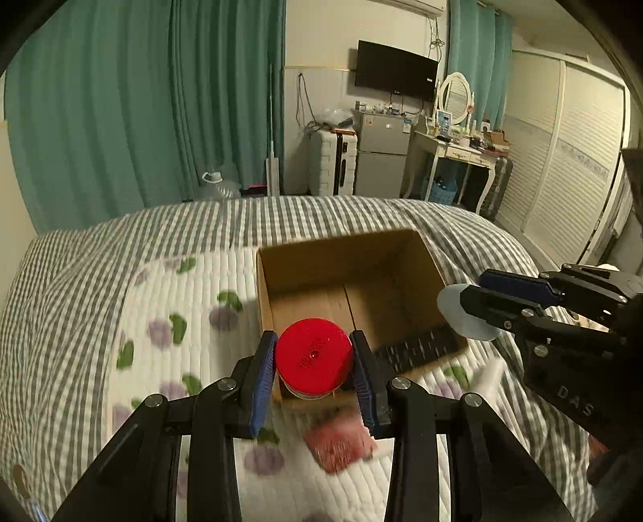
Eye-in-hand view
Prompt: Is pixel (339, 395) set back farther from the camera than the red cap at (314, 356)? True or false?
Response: true

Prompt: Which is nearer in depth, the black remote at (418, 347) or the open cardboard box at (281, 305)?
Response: Closer: the black remote

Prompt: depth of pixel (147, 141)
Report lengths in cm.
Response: 117.2 centimeters or so.

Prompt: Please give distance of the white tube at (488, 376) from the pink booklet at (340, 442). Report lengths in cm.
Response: That's roughly 22.9 centimeters.

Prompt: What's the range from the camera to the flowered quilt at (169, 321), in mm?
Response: Roughly 317 millimeters from the viewpoint.

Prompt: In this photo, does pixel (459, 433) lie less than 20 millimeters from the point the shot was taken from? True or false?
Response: false

